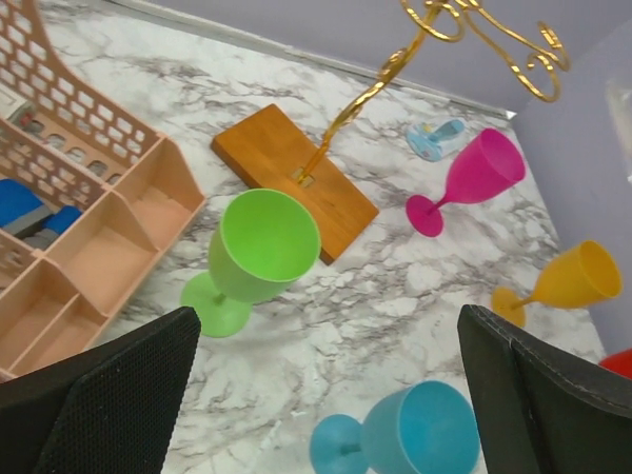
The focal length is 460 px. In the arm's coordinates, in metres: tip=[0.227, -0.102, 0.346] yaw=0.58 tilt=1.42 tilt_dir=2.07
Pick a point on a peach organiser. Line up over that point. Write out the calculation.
Peach organiser: at (37, 300)
Spot straight below the gripper: (155, 444)
Error right in the picture ≈ -0.122 m
Error up in the picture ≈ 0.107 m
Picture right, in the arm's axes = (cos(yaw), sin(yaw)) = (cos(0.58), sin(0.58)) = (0.836, 0.548)
Picture up, in the arm's axes = (-sin(yaw), cos(yaw)) = (-0.548, 0.836)
Move = error right * picture right + error up * picture up = -0.122 * (0.836, 0.548) + 0.107 * (-0.548, 0.836) = (-0.161, 0.023) m
Target = tip + move = (0.227, -0.102) + (-0.161, 0.023) = (0.066, -0.079) m
Length of the move = sqrt((-0.161)^2 + 0.023^2) = 0.163 m
Lined up to begin with (within 0.02 m)? 0.163 >= 0.02, so no
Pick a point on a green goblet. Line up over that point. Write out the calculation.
Green goblet: at (265, 237)
Spot straight below the gripper: (155, 444)
Error right in the picture ≈ 0.045 m
Error up in the picture ≈ 0.169 m
Picture right, in the arm's axes = (cos(yaw), sin(yaw)) = (cos(0.58), sin(0.58)) = (0.836, 0.548)
Picture up, in the arm's axes = (-sin(yaw), cos(yaw)) = (-0.548, 0.836)
Move = error right * picture right + error up * picture up = 0.045 * (0.836, 0.548) + 0.169 * (-0.548, 0.836) = (-0.055, 0.166) m
Target = tip + move = (0.227, -0.102) + (-0.055, 0.166) = (0.172, 0.064) m
Length of the move = sqrt((-0.055)^2 + 0.166^2) = 0.175 m
Lined up to begin with (within 0.02 m)? 0.175 >= 0.02, so no
